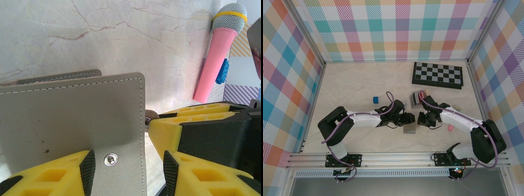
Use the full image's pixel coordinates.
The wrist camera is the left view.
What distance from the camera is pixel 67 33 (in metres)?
0.107

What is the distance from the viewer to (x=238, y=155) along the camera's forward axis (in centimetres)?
9.3

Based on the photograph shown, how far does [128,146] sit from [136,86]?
0.039m

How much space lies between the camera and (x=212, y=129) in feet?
0.309

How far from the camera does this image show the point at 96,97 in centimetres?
8.7

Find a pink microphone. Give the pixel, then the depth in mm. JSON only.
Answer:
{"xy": [218, 61], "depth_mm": 275}

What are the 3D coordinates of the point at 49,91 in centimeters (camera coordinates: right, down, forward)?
(-3.8, -0.3, 7.8)

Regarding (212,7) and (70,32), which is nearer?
(70,32)

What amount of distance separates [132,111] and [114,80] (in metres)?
0.022

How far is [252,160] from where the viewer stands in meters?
0.092

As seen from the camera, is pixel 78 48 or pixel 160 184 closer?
pixel 78 48

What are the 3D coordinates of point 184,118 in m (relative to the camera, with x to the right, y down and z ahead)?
(0.042, 0.015, 0.119)

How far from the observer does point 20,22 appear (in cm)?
8.7

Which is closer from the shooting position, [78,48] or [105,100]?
[105,100]

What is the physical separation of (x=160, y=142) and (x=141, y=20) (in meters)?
0.117

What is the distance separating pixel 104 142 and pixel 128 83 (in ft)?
0.123

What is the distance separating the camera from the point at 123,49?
146mm

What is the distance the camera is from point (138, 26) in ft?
0.509
